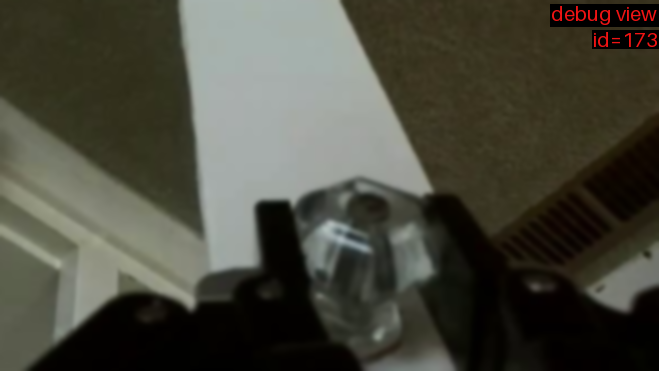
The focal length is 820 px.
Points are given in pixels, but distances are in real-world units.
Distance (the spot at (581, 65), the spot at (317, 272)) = 705 millimeters
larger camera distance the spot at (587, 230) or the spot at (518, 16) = the spot at (587, 230)
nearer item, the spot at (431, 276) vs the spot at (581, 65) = the spot at (431, 276)
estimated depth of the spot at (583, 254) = 980 millimeters
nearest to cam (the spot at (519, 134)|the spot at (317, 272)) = the spot at (317, 272)
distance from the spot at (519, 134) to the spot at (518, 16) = 136 millimeters
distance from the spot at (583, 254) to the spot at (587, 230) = 36 millimeters
